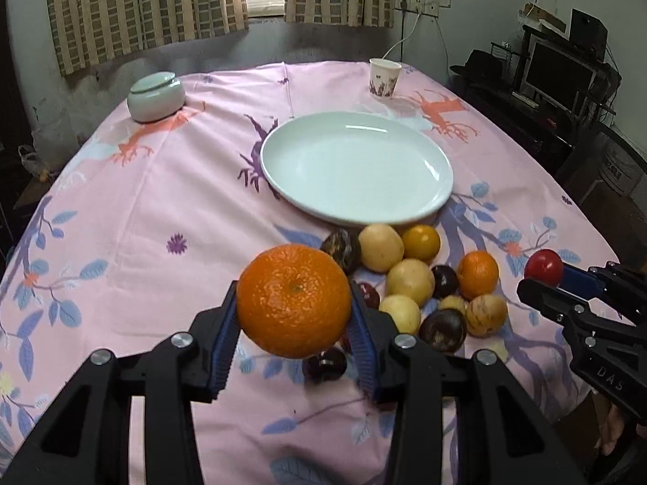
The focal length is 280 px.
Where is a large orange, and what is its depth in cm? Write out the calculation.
Pixel: (293, 295)
Edge pixels: (237, 301), (350, 301)
Size in the image = 350 - 237 = 113 px
Actual size ≈ 4.0 cm
Depth = focal length · actual size / size in the image = 280 · 4.0 / 113 = 9.9 cm
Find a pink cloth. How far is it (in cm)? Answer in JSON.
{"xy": [140, 237], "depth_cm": 30.0}
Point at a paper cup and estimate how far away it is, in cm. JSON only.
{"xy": [383, 71], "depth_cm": 51.4}
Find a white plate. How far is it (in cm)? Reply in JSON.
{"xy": [357, 169], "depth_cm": 37.2}
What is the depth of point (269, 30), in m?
1.037
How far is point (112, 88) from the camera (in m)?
1.050
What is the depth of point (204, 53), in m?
1.064
